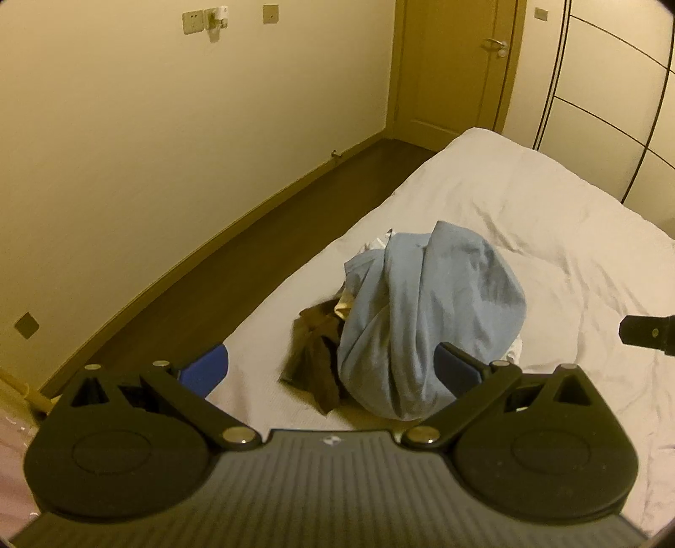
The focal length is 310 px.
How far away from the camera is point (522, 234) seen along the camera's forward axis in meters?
0.68

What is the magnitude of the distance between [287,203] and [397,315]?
1620mm

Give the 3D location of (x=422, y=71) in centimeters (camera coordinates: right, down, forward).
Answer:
(66.5, -155.2, 193.5)

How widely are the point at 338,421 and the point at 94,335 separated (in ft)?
4.27

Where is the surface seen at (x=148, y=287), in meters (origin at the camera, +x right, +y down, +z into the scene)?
(-0.880, 0.057, 1.274)

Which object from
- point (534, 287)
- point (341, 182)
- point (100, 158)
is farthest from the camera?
point (341, 182)

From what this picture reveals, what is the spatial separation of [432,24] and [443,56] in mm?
273

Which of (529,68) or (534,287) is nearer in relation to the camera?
(534,287)

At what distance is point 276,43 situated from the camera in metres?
1.17

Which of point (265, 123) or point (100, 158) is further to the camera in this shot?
point (265, 123)

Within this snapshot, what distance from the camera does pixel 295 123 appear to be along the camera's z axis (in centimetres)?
156.7

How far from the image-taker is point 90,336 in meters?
1.06

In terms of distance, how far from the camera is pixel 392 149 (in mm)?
2340

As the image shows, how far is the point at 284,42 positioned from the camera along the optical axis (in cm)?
120.0

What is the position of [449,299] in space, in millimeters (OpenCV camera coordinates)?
(140, 29, 363)

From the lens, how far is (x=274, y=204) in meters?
1.75

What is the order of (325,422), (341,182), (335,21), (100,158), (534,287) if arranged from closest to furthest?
(325,422) < (534,287) < (100,158) < (335,21) < (341,182)

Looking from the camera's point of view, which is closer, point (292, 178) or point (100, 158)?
point (100, 158)

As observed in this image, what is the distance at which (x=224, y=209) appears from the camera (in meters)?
1.47

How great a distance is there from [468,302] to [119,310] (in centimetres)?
141.7

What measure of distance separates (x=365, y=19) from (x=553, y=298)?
6.529ft

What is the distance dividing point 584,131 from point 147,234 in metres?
2.59

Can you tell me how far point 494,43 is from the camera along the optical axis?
1454mm
